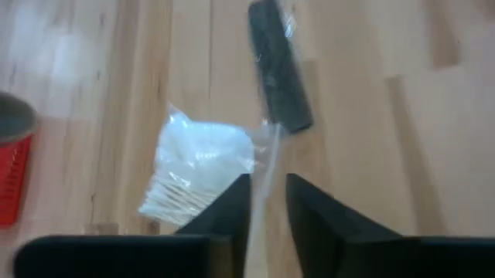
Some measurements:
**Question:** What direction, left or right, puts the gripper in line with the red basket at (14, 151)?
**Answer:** left

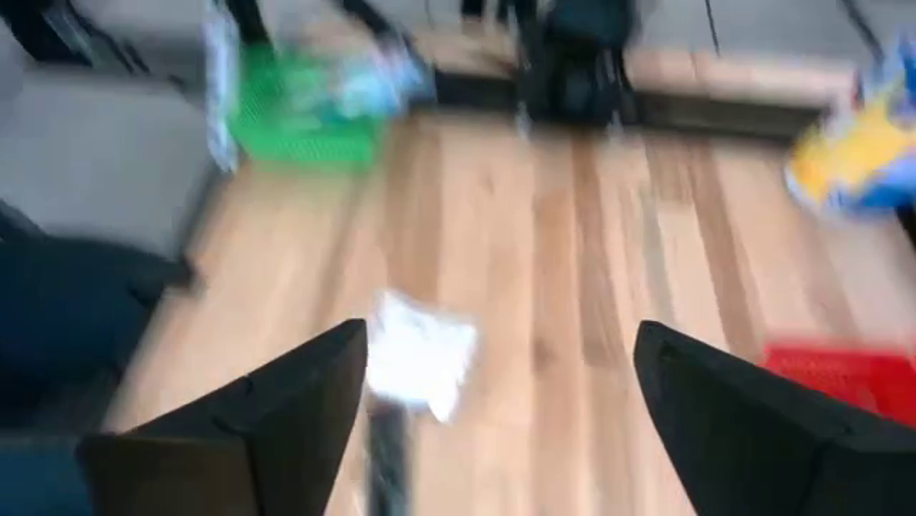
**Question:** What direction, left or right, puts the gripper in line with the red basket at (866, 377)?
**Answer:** right

